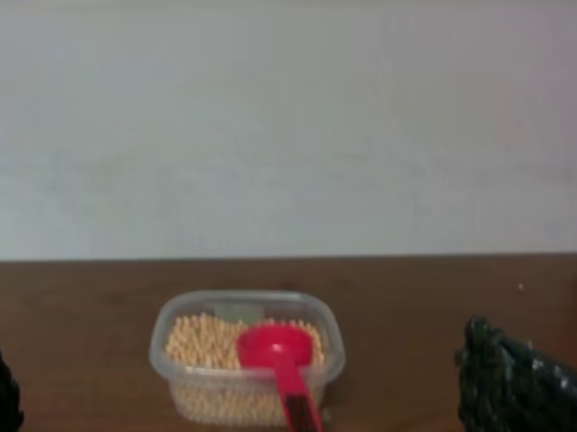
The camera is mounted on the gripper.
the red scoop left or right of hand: Right.
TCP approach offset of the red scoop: 0.248m.
